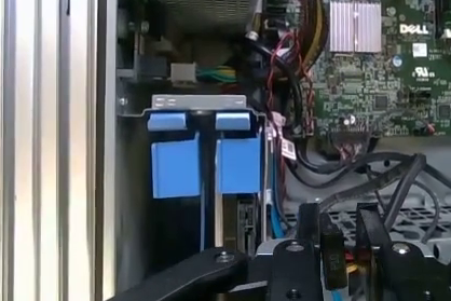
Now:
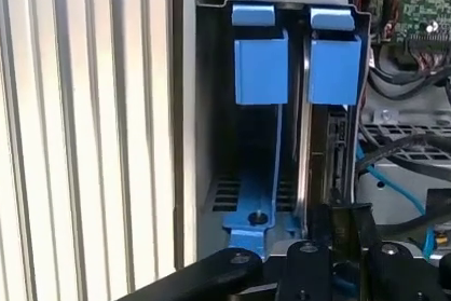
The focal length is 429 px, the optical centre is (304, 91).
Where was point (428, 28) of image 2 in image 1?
[346, 121]
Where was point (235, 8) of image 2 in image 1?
[153, 116]
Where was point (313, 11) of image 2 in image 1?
[218, 115]
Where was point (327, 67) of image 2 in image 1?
[231, 161]
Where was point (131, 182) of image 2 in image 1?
[70, 289]
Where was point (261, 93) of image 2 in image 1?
[175, 187]
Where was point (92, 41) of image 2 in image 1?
[37, 150]
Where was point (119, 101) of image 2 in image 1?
[61, 207]
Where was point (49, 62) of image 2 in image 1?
out of view
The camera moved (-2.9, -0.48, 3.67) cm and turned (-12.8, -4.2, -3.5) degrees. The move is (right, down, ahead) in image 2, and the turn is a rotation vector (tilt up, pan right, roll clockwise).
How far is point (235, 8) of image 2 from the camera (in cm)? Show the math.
Same point in image 1: (153, 116)
Lens distortion: small
With the camera's turn undone = (153, 116) rotated by (12.8, 4.2, 3.5) degrees = (187, 12)
Parallax in x = 187 − 235 = -48 px
Pixels from centre = 187 − 304 = -117 px
Depth = (focal length × move right − pixels from centre × move ahead) ÷ parallax = (429 × (-2.9) − (-117) × 3.67) ÷ (-48) = (-1244.1 − (-429.39)) ÷ (-48) = -814.71 ÷ (-48) = 17.0 cm
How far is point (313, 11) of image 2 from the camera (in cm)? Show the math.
Same point in image 1: (218, 115)
Lens distortion: small
With the camera's turn undone = (218, 115) rotated by (12.8, 4.2, 3.5) degrees = (251, 14)
Parallax in x = 251 − 313 = -62 px
Pixels from centre = 251 − 304 = -53 px
Depth = (focal length × move right − pixels from centre × move ahead) ÷ parallax = (429 × (-2.9) − (-53) × 3.67) ÷ (-62) = (-1244.1 − (-194.51)) ÷ (-62) = -1049.59 ÷ (-62) = 16.9 cm
